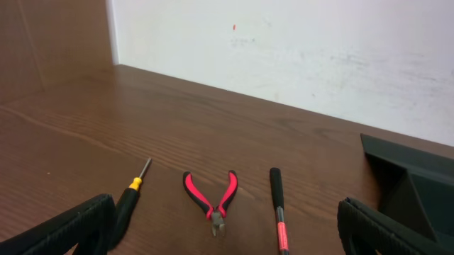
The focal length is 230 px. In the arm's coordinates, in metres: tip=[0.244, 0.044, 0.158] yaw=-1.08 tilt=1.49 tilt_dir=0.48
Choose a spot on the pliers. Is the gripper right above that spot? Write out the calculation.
Pliers: at (217, 219)
Where the gripper would land: below the image
Error right in the image ≈ 0.009 m
Error up in the image ≈ 0.118 m
Image right, in the arm's axes = (cos(yaw), sin(yaw)) = (cos(-1.08), sin(-1.08)) = (0.471, -0.882)
Image up, in the arm's axes = (-sin(yaw), cos(yaw)) = (0.882, 0.471)
Move = error right × image right + error up × image up = 0.009 × (0.471, -0.882) + 0.118 × (0.882, 0.471) = (0.108, 0.048) m
Target = tip + move = (0.244, 0.044) + (0.108, 0.048) = (0.352, 0.092) m
Distance to move = √(0.108² + 0.048²) = 0.118 m
Lined up (within 0.02 m)? 0.118 ≥ 0.02, so no
